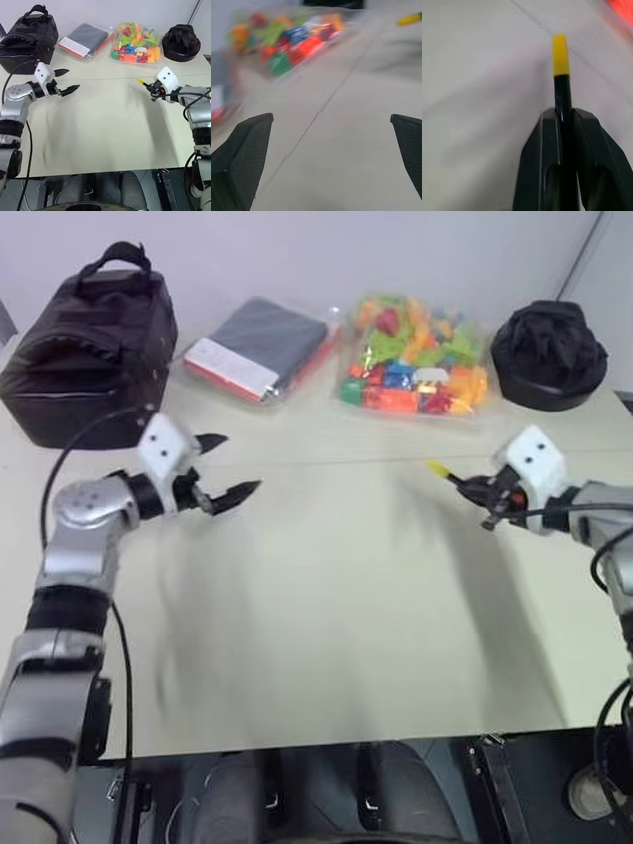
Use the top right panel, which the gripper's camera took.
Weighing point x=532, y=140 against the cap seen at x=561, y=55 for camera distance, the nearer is point x=532, y=140.
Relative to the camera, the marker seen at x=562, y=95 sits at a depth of 9.4cm.
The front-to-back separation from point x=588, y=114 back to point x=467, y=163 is 5.7cm.
